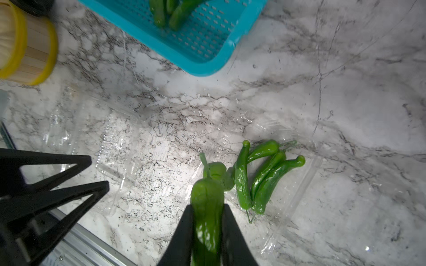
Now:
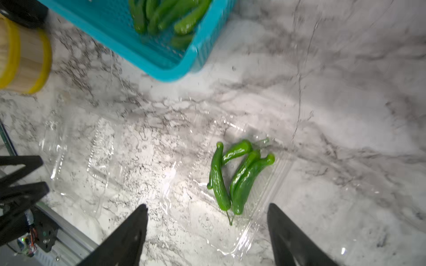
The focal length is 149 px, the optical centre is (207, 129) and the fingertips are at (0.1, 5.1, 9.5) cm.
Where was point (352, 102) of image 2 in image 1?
[370, 103]
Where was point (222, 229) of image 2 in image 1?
[239, 225]
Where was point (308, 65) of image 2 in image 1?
[329, 65]
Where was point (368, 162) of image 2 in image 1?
[385, 160]
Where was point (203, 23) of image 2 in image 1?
[241, 18]
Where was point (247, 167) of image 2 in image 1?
[272, 167]
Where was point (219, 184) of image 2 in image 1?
[244, 183]
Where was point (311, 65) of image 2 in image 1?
[332, 66]
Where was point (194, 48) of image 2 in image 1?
[231, 42]
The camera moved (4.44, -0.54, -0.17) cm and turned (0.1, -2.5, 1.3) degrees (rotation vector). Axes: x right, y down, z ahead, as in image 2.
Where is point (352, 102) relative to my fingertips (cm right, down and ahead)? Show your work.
Match in image 1: (370, 103)
Lens distortion: small
Without the rotation = (370, 103) rotated by (-0.1, 2.5, -1.3) degrees = (384, 98)
Disparity in x = 384 - 352 = 32 px
Pixels from centre = 384 - 207 = 177 px
Depth = (focal length * move right - pixels from centre * move ahead) / disparity = (149 * 4.44 - 177 * (-0.17)) / 32 = (661.56 - (-30.09)) / 32 = 691.65 / 32 = 21.6 cm
Right of the camera: about 21.0 cm
Down from the camera: about -3.6 cm
From the fingertips = (right, down, depth) - fingertips = (21.0, -3.6, 21.6) - (0.1, 5.1, 9.5) = (20.9, -8.7, 12.1) cm
Between the fingers? no
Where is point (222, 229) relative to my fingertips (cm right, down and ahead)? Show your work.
Match in image 1: (239, 225)
Lens distortion: small
Without the rotation = (239, 225) rotated by (-0.1, 2.5, -1.3) degrees = (248, 226)
Disparity in x = 248 - 222 = 26 px
Pixels from centre = 248 - 207 = 41 px
Depth = (focal length * move right - pixels from centre * move ahead) / disparity = (149 * 4.44 - 41 * (-0.17)) / 26 = (661.56 - (-6.97)) / 26 = 668.53 / 26 = 25.7 cm
Right of the camera: about 2.6 cm
Down from the camera: about 16.1 cm
From the fingertips = (right, down, depth) - fingertips = (2.6, 16.1, 25.7) - (0.1, 5.1, 9.5) = (2.5, 11.0, 16.2) cm
Between the fingers? no
